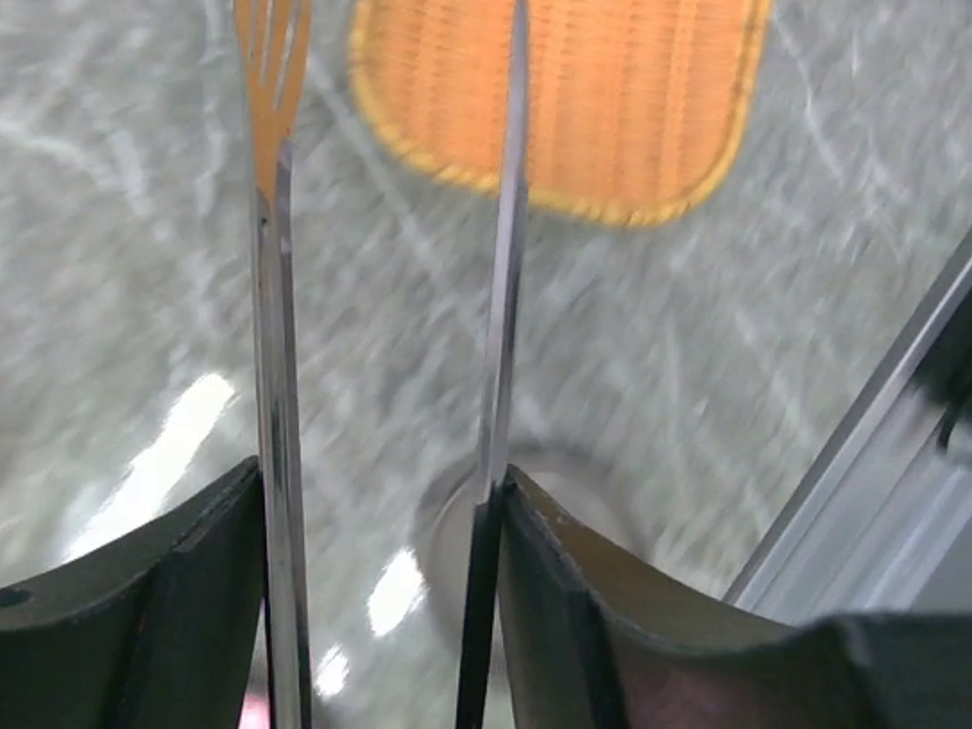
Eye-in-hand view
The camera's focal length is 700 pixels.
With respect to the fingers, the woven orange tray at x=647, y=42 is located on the right.
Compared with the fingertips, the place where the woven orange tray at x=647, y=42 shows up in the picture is higher.
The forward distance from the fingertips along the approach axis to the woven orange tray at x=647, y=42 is 28 cm.
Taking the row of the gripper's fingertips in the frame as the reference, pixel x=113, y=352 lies above it.
